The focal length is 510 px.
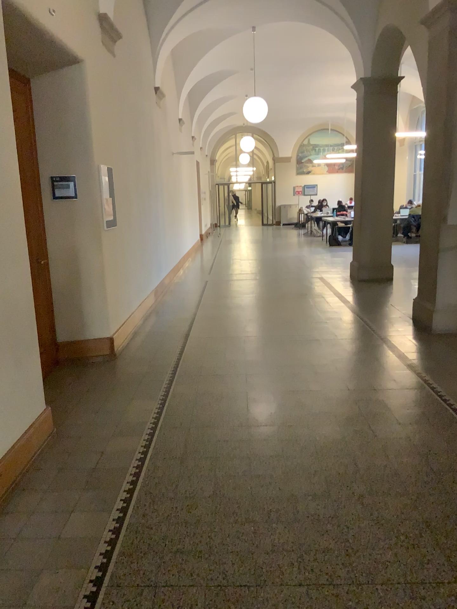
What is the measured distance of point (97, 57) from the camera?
4.75 metres

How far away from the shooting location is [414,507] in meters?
2.47

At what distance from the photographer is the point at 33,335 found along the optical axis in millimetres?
3020

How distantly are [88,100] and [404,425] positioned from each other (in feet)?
12.1

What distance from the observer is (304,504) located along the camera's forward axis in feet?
8.24

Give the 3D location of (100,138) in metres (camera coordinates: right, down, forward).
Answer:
(-1.20, -1.51, 4.77)

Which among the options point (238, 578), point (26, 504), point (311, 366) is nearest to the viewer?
point (238, 578)

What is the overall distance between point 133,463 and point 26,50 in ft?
9.65

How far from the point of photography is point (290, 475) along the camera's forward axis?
2.77 metres

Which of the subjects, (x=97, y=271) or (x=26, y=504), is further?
(x=97, y=271)

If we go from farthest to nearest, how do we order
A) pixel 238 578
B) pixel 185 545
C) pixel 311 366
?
pixel 311 366 → pixel 185 545 → pixel 238 578

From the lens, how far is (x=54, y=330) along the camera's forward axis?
15.6ft

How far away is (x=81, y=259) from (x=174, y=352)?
48.8 inches

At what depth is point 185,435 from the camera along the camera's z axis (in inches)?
129

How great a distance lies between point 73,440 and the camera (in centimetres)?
322

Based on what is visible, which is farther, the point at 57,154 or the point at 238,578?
the point at 57,154

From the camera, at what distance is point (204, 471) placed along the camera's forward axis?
284 cm

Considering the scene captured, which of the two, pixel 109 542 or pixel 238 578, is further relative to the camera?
pixel 109 542

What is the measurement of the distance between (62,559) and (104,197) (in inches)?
131

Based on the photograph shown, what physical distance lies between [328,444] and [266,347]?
6.38 feet

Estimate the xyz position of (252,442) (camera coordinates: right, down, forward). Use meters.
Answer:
(0.15, 0.90, 3.15)

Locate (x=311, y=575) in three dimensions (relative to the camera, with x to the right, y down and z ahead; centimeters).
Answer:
(34, 113, 206)

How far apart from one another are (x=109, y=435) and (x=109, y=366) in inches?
54.2
